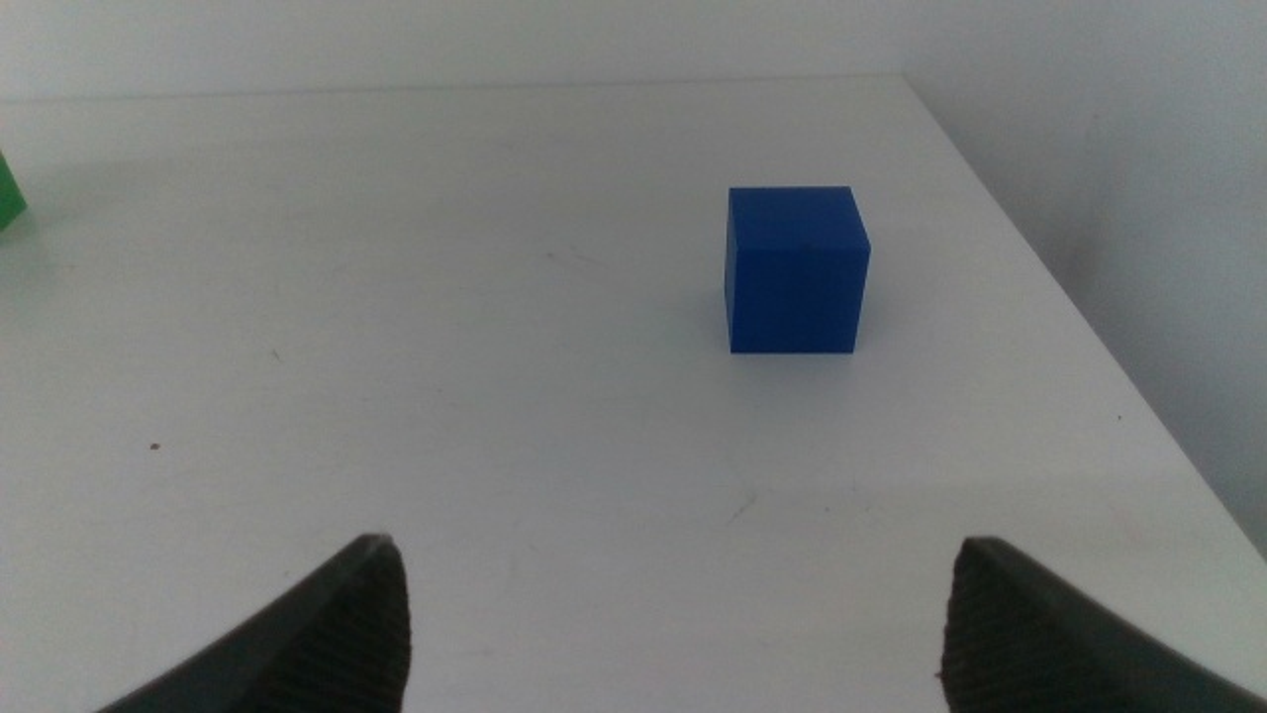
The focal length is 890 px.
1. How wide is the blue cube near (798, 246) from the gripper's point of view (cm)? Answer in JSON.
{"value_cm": 5.4}
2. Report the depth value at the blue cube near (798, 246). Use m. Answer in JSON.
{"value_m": 0.342}
